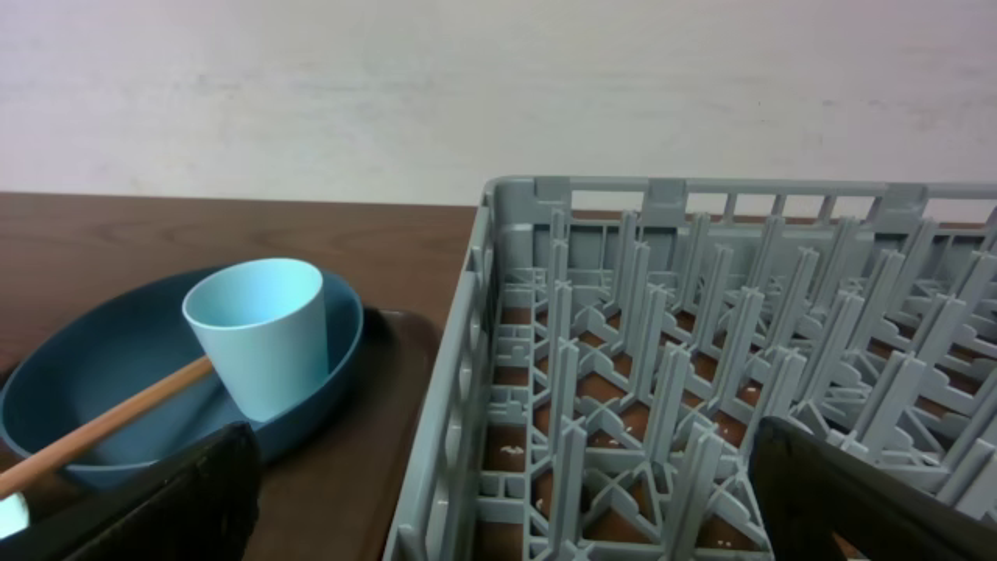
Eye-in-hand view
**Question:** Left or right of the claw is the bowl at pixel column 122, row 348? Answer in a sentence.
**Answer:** Horizontally, the bowl at pixel column 122, row 348 is offset from the gripper to the left.

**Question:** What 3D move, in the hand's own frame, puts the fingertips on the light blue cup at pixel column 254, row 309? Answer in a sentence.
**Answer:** The fingertips will meet the light blue cup at pixel column 254, row 309 after a gripper-frame move of 14.9 cm left, 7.5 cm down and 20.2 cm forward.

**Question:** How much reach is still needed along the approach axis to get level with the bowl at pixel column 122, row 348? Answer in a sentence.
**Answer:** The gripper's remaining advance to be level with the bowl at pixel column 122, row 348 is 21.5 cm.

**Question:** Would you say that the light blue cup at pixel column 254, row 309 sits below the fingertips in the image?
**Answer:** No.

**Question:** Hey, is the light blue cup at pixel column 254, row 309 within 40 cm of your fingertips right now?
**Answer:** yes

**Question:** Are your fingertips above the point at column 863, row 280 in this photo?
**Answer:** No.

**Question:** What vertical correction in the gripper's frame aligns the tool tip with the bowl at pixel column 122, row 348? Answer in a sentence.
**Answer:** The gripper's vertical error to the bowl at pixel column 122, row 348, expressed in its own frame, is 11.3 cm down.

